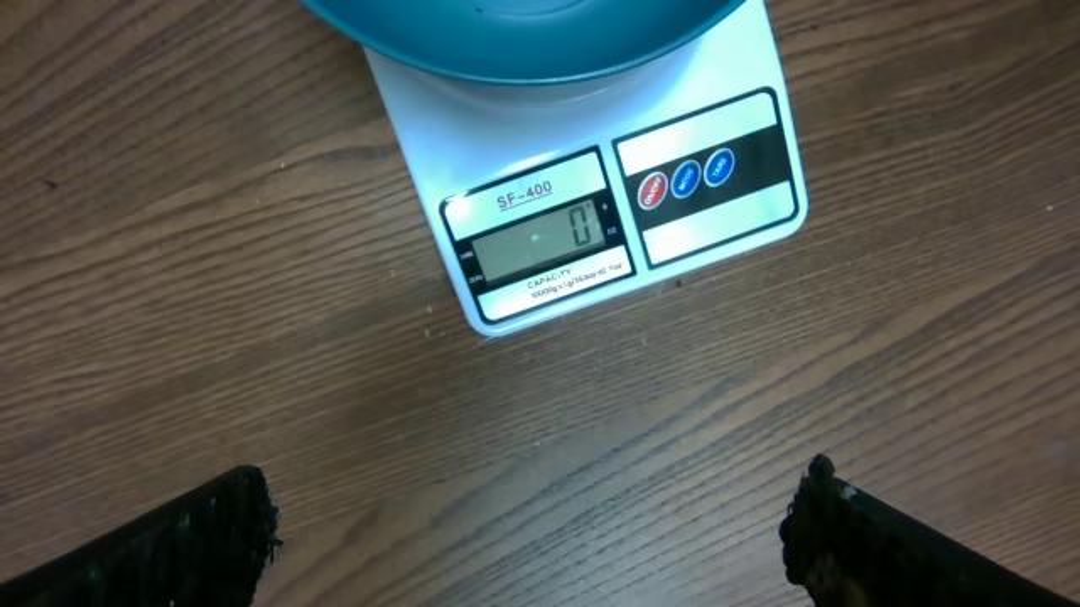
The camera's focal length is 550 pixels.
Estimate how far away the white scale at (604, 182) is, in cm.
22.0
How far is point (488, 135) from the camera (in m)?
0.214
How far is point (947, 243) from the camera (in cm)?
25.1
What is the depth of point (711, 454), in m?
0.262
